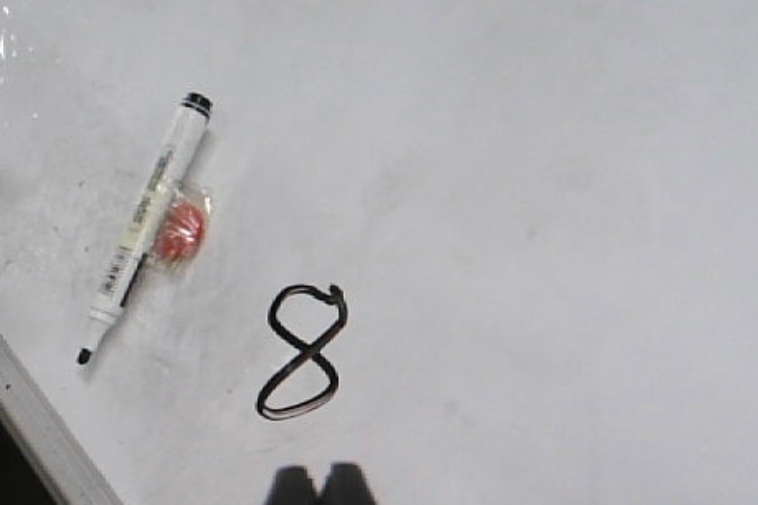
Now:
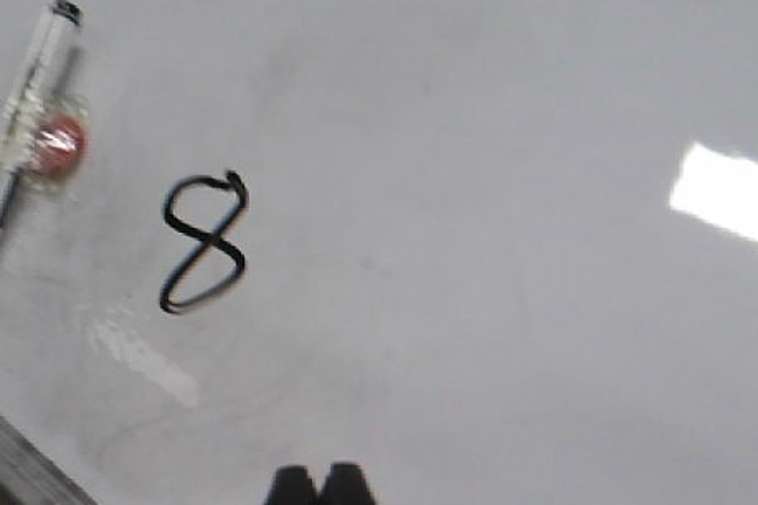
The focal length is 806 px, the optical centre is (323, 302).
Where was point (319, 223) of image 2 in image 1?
[413, 355]
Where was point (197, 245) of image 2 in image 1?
[295, 353]
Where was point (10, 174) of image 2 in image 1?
[136, 259]
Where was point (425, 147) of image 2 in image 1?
[525, 298]
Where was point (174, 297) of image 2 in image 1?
[269, 402]
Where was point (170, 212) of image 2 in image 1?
[275, 316]
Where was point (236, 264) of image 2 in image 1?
[330, 381]
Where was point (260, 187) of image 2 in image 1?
[360, 306]
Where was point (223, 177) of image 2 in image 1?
[327, 290]
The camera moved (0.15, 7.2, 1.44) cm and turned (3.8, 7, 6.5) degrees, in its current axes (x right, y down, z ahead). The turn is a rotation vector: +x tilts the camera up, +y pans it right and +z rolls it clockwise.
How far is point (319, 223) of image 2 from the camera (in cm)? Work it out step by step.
Match in image 1: (413, 355)
Lens distortion: small
Corrected for the turn = (413, 355) rotated by (-3.8, -7, -6.5) degrees = (323, 403)
Parallax in y = 403 - 223 = 180 px
Pixels from centre = 403 - 302 = 101 px
Depth = (focal length × move down - pixels from centre × move ahead) / parallax = (806 × 7.2 - 101 × 1.44) / 180 = (5803.2 - 145.44) / 180 = 5657.76 / 180 = 31.4 cm
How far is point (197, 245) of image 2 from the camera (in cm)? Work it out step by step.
Match in image 1: (295, 353)
Lens distortion: small
Corrected for the turn = (295, 353) rotated by (-3.8, -7, -6.5) degrees = (204, 416)
Parallax in y = 416 - 245 = 171 px
Pixels from centre = 416 - 302 = 114 px
Depth = (focal length × move down - pixels from centre × move ahead) / parallax = (806 × 7.2 - 114 × 1.44) / 171 = (5803.2 - 164.16) / 171 = 5639.04 / 171 = 33.0 cm
